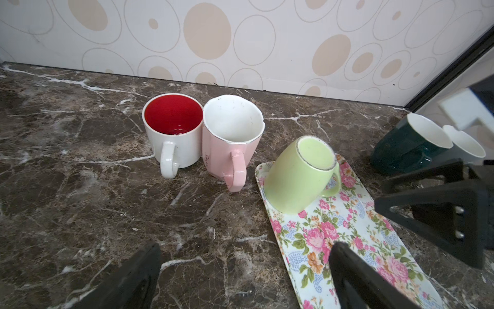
1. Is the dark green mug at (417, 139) at a distance of less than 19 cm from the tips of the gripper fingers? True or false?
false
2. Between the pink mug at (232, 117) and the light green mug at (306, 165), which lies closer to the gripper fingers?
the light green mug
3. how far up or down should you move the gripper, in its own frame, to line up on the red-lined mug at (172, 112) (centimetres)?
up 1.6 cm
4. How far are you from the flowered tray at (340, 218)? Measure from the fingertips. Give it in centimetres.
roughly 26.9 cm
5. How far must you still advance to be level with the red-lined mug at (172, 112) (centimetres)?
roughly 22.2 cm
